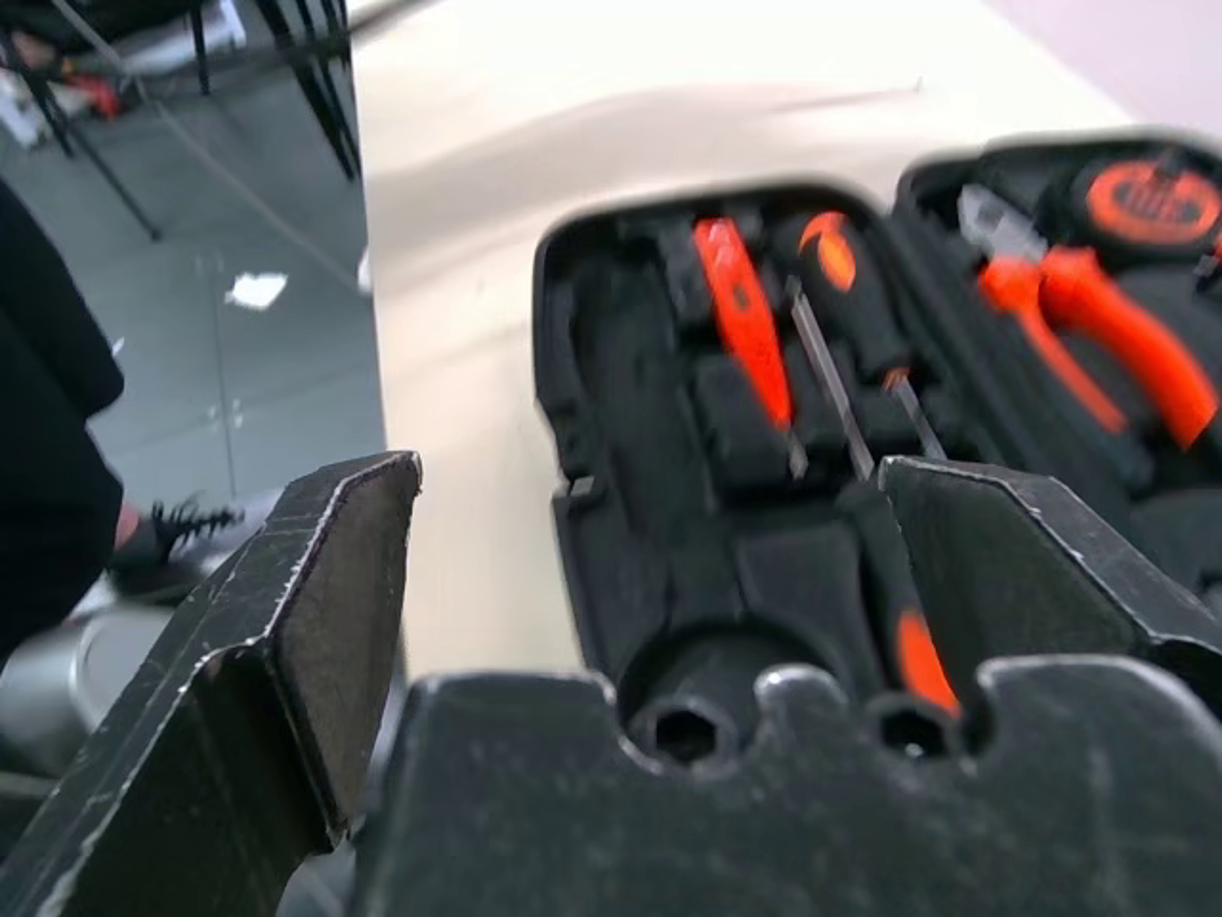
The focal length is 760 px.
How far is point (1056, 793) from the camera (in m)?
0.043
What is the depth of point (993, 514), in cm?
7.6
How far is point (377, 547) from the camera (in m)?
0.084
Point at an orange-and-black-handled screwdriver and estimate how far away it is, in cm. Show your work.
Location: (745, 319)
Endpoints: (731, 354), (777, 340)
Size in pixels = √((777 − 731)² + (354 − 340)²) = 48 px
Real size ≈ 1.7 cm
Distance = focal length × real size / size in pixels = 760 × 1.7 / 48 = 26.9 cm
